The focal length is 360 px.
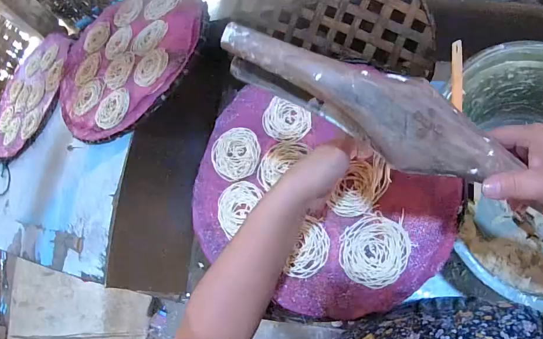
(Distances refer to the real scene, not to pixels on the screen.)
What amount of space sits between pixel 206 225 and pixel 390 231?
0.808ft

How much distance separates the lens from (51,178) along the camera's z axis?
621 mm

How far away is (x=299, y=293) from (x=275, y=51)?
0.281m

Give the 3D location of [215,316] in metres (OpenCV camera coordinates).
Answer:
(-0.057, 0.141, 0.326)

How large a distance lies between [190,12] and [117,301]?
1.220 meters

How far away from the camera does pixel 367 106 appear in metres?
0.246

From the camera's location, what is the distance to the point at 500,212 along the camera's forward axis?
52.7 centimetres

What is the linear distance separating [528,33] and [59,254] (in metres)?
0.929

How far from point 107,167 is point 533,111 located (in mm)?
780

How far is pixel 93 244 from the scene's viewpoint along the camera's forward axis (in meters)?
0.523

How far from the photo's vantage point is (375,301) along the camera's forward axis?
0.368m

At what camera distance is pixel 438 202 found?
0.386 meters

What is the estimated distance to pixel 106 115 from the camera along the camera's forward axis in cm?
58.0

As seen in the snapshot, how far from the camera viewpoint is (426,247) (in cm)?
37.5

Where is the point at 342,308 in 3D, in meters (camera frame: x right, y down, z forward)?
(0.077, 0.156, 0.379)

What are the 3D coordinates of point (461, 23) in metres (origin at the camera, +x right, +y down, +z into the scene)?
(0.325, -0.260, 0.528)

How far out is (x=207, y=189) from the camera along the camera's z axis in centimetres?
50.5
